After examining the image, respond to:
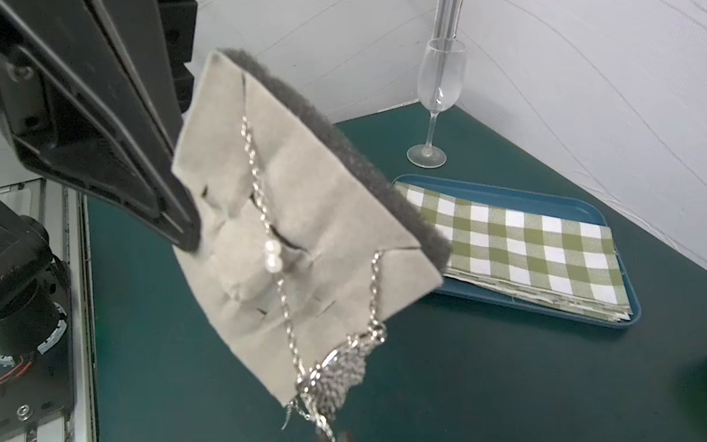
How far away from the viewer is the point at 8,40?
0.345 feet

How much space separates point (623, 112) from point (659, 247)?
192 millimetres

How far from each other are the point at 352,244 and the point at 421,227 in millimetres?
16

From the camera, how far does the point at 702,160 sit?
56.3 cm

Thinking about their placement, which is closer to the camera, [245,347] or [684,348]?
[245,347]

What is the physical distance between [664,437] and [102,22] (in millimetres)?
520

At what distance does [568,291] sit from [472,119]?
46.0 cm

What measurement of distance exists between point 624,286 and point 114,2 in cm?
60.3

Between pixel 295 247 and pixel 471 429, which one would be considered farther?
pixel 471 429

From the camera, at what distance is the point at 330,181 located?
87 millimetres

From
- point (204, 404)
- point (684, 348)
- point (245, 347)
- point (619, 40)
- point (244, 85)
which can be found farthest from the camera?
point (619, 40)

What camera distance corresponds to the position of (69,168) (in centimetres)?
12.4

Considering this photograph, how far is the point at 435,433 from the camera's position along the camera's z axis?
0.366m

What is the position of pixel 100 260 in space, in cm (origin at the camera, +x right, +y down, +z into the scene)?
(-33.1, 4.8, 48.4)

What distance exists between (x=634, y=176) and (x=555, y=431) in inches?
16.86

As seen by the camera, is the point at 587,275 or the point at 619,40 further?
the point at 619,40

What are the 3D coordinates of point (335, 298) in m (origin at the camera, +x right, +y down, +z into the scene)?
(-0.005, 0.018, 0.096)

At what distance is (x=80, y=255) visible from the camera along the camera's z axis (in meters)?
0.484

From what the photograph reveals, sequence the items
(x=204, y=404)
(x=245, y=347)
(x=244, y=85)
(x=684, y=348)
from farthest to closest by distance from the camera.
(x=684, y=348)
(x=204, y=404)
(x=245, y=347)
(x=244, y=85)

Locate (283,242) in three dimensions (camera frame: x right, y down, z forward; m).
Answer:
(-0.017, 0.005, 0.095)

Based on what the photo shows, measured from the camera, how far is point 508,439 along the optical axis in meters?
0.368

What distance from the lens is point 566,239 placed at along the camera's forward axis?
22.47 inches

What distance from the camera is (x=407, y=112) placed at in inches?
34.27
